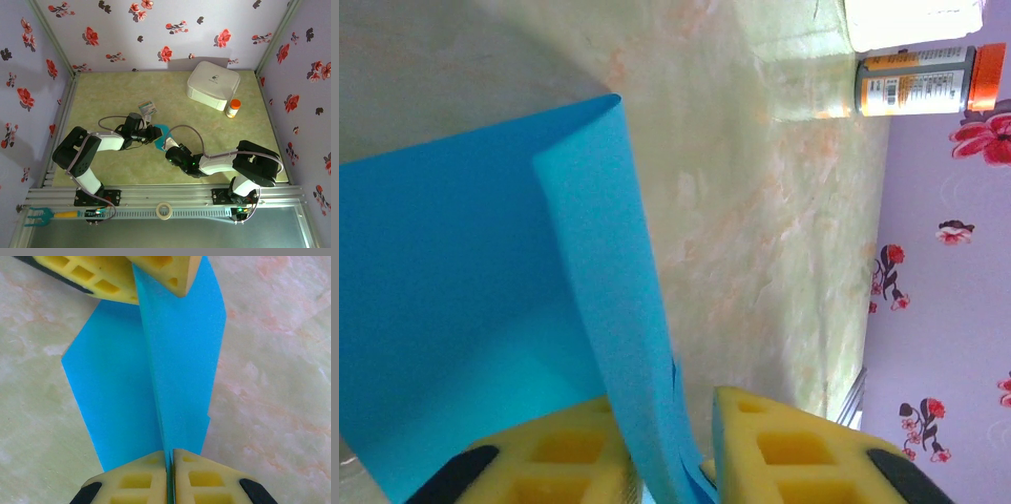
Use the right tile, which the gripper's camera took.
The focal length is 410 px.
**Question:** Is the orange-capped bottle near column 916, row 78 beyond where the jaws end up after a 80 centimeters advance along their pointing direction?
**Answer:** No.

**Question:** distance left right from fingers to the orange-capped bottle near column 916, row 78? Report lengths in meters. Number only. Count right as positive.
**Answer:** 0.202

